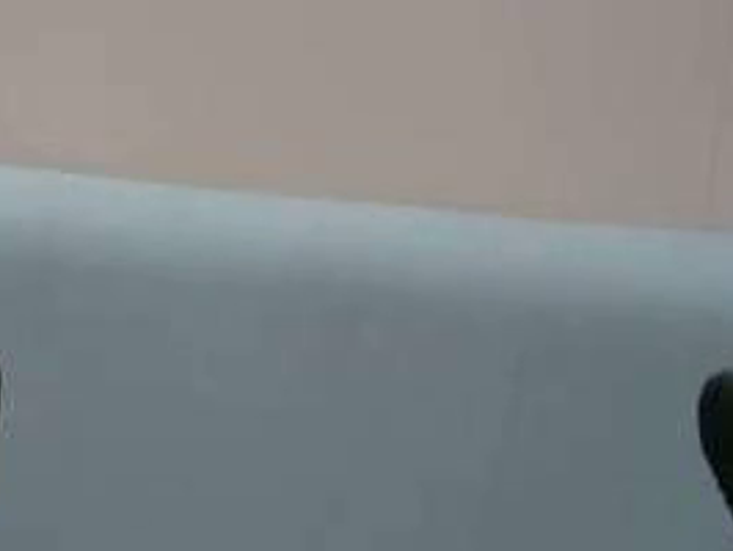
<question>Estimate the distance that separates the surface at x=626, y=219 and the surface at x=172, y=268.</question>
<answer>353 millimetres</answer>
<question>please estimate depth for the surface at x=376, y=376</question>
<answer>674 millimetres</answer>
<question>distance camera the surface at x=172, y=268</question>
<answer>684 millimetres</answer>
